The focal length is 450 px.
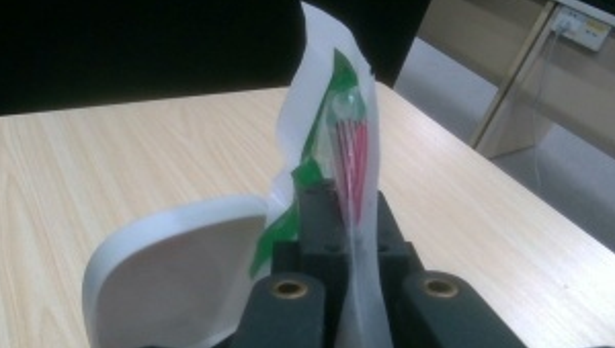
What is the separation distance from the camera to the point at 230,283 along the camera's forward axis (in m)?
0.165

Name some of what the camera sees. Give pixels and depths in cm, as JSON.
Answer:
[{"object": "white plastic bowl", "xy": [171, 279], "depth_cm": 14.3}]

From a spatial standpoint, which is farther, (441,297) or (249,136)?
(249,136)

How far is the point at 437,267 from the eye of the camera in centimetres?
41.1

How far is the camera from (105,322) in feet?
0.439

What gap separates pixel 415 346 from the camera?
6.6 cm

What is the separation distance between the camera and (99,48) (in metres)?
0.921

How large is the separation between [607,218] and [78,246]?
78.34 inches

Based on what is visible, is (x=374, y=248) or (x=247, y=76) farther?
(x=247, y=76)

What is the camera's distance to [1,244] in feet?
1.025

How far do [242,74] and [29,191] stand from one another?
77.7 cm

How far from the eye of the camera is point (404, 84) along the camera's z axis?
222.6 cm

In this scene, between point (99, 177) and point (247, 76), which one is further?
point (247, 76)

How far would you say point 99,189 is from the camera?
379mm

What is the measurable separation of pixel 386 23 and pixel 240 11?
19.40 inches

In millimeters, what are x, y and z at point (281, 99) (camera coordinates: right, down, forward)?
(-34, -98, 589)

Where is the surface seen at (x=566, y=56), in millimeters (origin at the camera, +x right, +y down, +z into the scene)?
(874, -398, 1531)

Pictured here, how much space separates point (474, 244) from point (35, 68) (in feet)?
2.981
